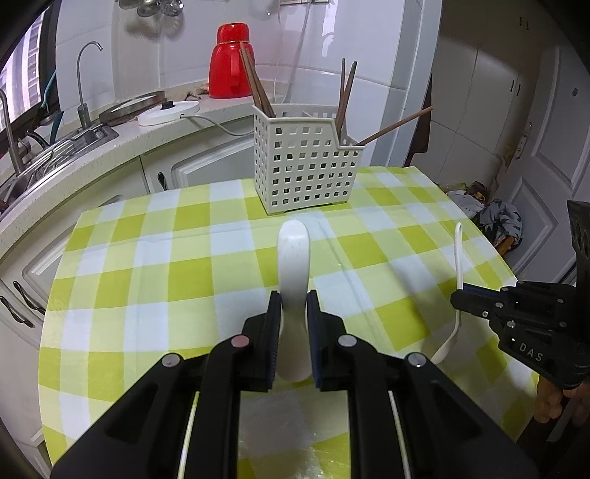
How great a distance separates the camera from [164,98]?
487 mm

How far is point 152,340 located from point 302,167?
0.276 meters

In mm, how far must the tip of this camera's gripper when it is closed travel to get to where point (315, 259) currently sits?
155

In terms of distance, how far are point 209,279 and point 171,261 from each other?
62mm

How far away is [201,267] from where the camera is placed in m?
0.257

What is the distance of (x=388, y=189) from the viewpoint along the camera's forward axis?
0.425 meters

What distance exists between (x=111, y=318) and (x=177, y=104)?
48.6 centimetres

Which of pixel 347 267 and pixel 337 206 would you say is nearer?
pixel 347 267

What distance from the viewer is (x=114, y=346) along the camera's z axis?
6.66 inches

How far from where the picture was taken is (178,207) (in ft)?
1.080

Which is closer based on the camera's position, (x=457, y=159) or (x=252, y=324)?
(x=252, y=324)

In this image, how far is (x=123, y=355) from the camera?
0.166 meters

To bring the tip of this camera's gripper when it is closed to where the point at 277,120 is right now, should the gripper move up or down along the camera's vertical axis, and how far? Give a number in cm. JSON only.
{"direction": "up", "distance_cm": 16.9}

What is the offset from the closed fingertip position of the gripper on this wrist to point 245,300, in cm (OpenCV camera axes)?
(-5.2, 2.7, 10.4)

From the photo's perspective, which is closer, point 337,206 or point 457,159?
point 337,206

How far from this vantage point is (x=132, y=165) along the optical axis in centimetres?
36.6

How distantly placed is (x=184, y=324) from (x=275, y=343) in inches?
6.58

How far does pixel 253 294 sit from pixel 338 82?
1.811 feet

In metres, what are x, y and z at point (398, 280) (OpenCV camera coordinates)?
(0.136, 0.049, 0.270)

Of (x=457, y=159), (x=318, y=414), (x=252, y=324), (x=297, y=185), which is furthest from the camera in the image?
(x=457, y=159)

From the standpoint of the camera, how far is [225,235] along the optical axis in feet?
0.975

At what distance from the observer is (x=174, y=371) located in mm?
61

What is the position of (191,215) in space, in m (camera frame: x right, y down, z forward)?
(-0.155, -0.041, 0.320)

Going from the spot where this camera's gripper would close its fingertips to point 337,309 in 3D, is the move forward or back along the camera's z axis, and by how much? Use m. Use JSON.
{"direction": "forward", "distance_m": 0.106}

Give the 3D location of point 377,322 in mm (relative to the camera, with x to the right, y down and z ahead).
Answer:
(91, 88, 226)

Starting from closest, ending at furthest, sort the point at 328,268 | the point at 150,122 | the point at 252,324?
1. the point at 252,324
2. the point at 328,268
3. the point at 150,122

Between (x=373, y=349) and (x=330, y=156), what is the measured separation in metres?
0.267
